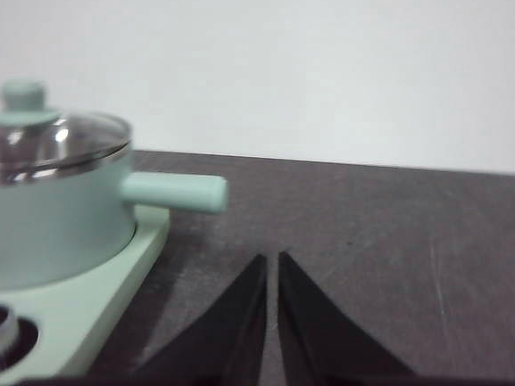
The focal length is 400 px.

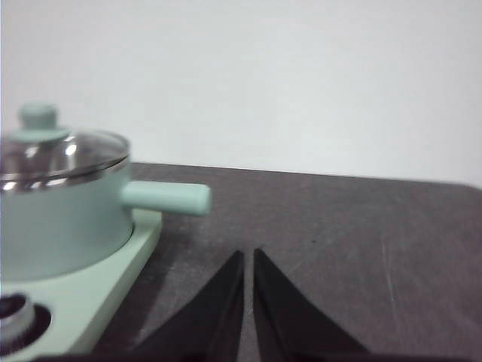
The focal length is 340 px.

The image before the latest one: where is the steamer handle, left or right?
Left

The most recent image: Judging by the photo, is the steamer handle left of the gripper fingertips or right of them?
Left

